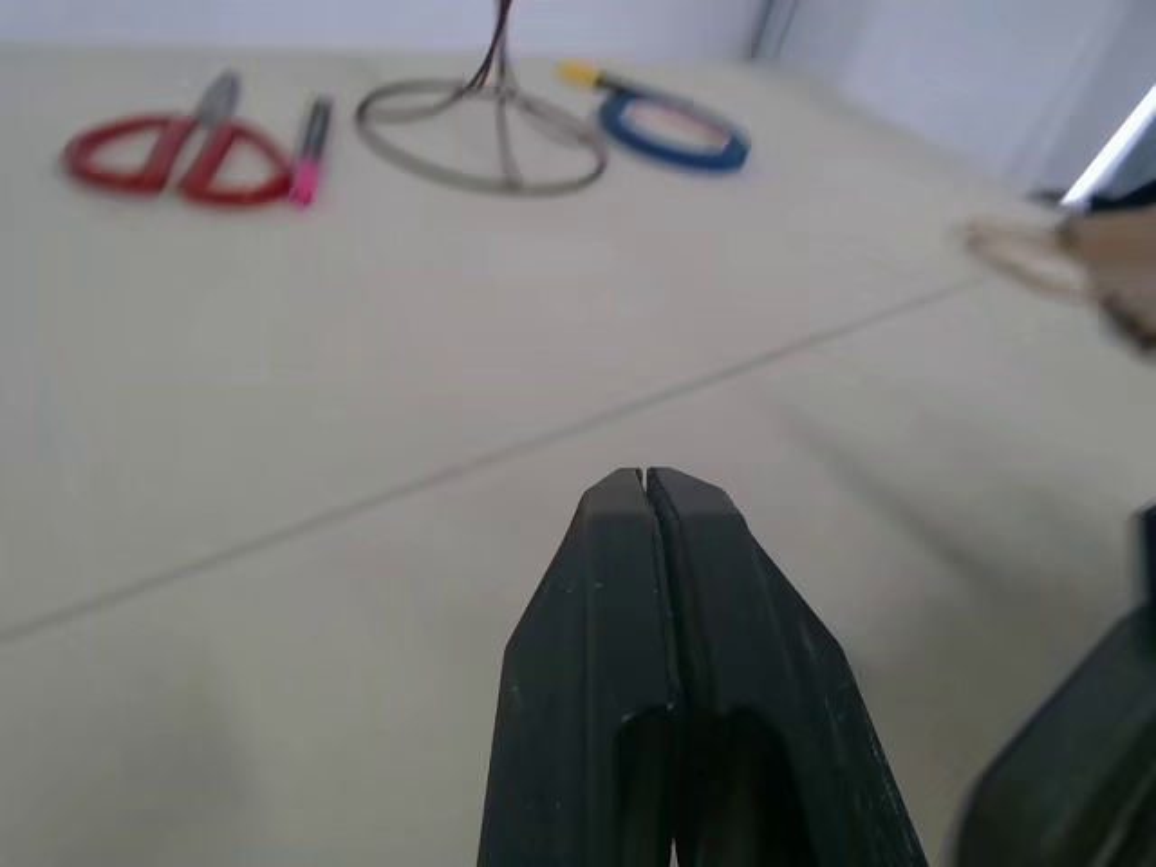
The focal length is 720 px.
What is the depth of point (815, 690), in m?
0.060
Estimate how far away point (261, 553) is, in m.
0.206
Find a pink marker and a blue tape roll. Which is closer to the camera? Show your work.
Pink marker: at (307, 170), depth ≈ 36.3 cm
Blue tape roll: at (728, 158), depth ≈ 52.4 cm
Compare the depths: 36.3 < 52.4
Closer: pink marker
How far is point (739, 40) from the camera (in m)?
0.931
